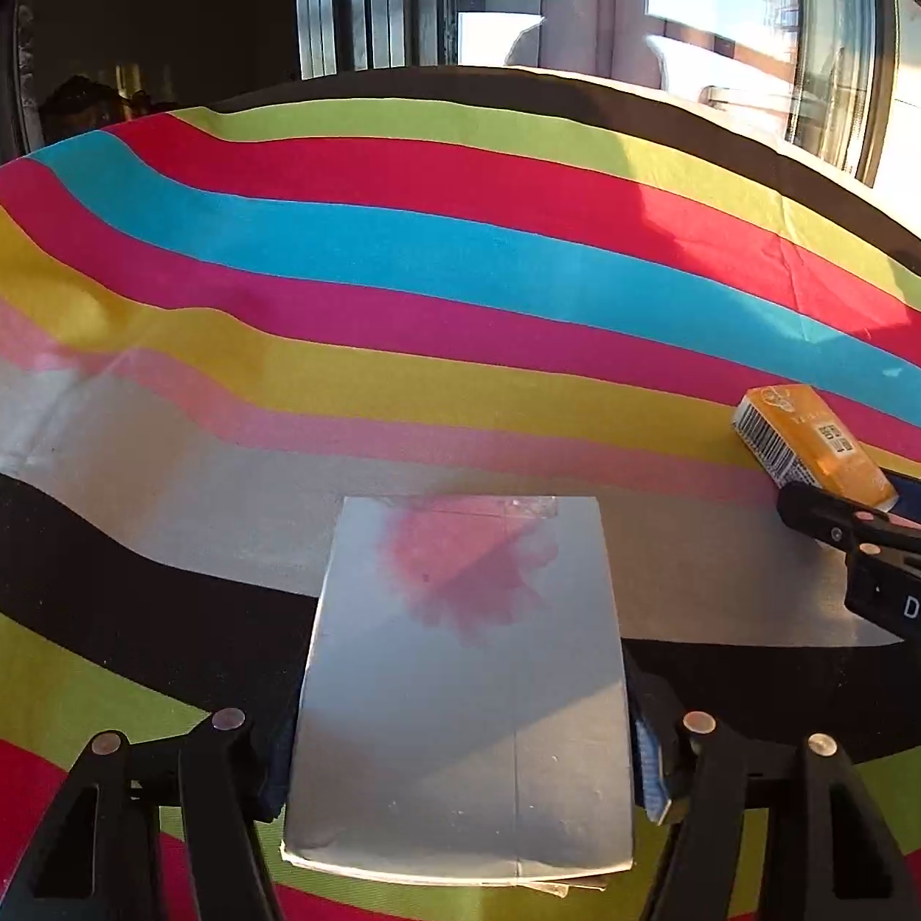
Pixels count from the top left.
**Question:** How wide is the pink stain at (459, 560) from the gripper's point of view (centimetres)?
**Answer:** 3.7 centimetres

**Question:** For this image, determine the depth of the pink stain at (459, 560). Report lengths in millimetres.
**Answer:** 102 millimetres

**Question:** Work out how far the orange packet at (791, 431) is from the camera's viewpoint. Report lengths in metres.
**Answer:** 0.147 metres

